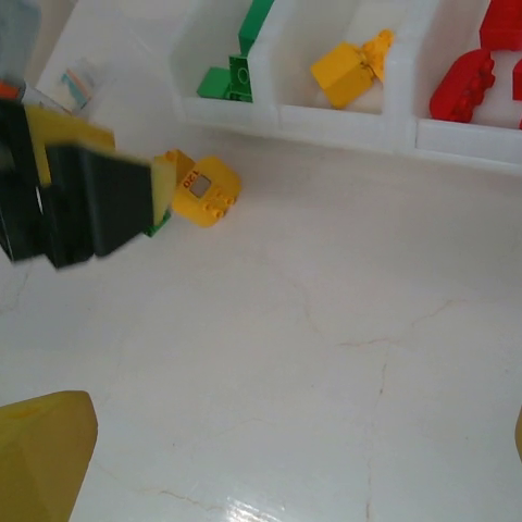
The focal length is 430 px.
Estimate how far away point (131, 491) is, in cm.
35.5
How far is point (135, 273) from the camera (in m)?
0.435
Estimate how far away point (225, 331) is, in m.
0.363
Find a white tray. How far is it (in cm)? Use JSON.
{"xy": [390, 120], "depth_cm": 29.6}
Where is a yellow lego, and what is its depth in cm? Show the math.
Position in the image: (344, 75)
Edge pixels: (329, 52), (358, 96)
Apparent size = sqrt((358 - 329)^2 + (96 - 52)^2) = 53 px
Real size ≈ 4.3 cm
Distance from the camera = focal length * real size / apparent size = 430 * 4.3 / 53 = 34.9 cm
